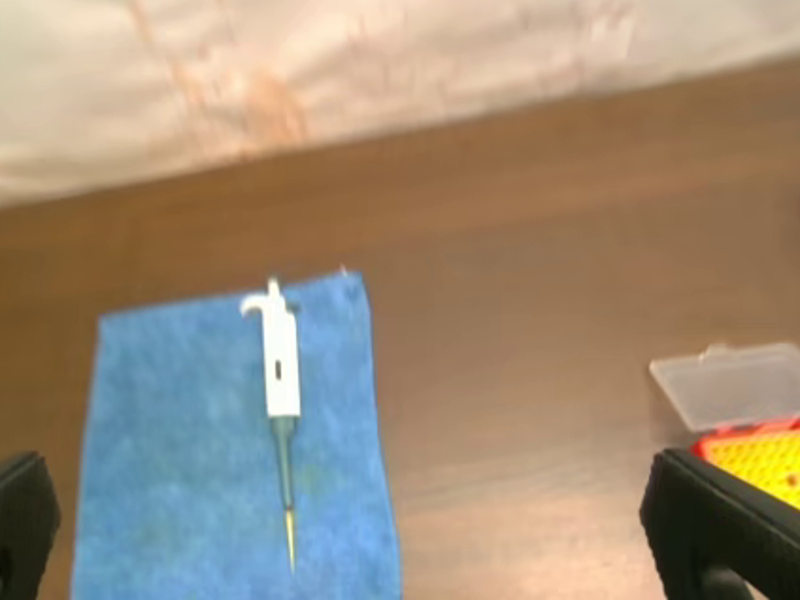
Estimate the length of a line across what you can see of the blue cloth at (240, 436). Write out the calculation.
Actual size ≈ 28.8 cm
Endpoints: (85, 436), (378, 436)
Size in the image = 378 - 85 = 293 px
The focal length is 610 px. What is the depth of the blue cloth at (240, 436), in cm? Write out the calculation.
Depth = focal length * actual size / size in the image = 610 * 28.8 / 293 = 60.0 cm
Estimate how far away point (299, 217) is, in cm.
68.9
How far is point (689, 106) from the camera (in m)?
0.669
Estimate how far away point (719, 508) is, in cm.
7.4
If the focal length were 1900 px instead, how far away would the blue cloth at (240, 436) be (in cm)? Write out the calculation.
Depth = focal length * actual size / size in the image = 1900 * 28.8 / 293 = 186.8 cm
